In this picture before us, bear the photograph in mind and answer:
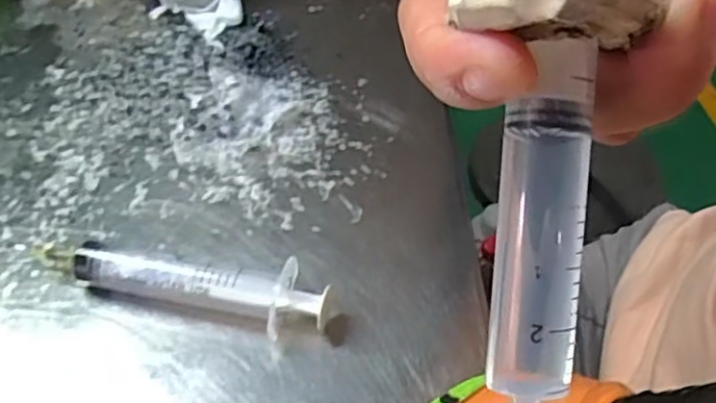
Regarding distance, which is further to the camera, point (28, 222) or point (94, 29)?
point (94, 29)

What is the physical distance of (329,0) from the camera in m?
0.433

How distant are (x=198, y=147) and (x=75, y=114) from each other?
63mm

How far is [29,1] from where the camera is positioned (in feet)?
1.341

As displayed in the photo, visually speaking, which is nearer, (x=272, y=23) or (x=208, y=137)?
(x=208, y=137)

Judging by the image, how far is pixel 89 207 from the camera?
0.299 meters

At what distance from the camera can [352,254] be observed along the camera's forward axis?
289mm

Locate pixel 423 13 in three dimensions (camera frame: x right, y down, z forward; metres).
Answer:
(0.014, -0.037, 0.136)

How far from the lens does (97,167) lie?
1.035ft

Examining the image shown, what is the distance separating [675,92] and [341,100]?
0.249m

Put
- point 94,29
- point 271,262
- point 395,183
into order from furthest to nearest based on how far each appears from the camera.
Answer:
point 94,29
point 395,183
point 271,262

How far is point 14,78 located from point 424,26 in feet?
0.951

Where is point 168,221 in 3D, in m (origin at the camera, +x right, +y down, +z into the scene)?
(-0.077, 0.008, 0.295)

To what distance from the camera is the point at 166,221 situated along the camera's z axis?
11.63 inches

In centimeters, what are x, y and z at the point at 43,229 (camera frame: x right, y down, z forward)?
(-12.4, 1.1, 28.9)

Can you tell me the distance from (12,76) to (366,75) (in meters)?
0.175

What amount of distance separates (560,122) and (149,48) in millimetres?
308

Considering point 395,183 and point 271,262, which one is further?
point 395,183

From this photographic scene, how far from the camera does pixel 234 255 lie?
0.283m

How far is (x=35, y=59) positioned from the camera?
37.0 cm

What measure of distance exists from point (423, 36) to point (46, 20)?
328mm

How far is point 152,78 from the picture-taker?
0.363 metres

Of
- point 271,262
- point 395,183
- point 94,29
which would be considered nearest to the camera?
point 271,262
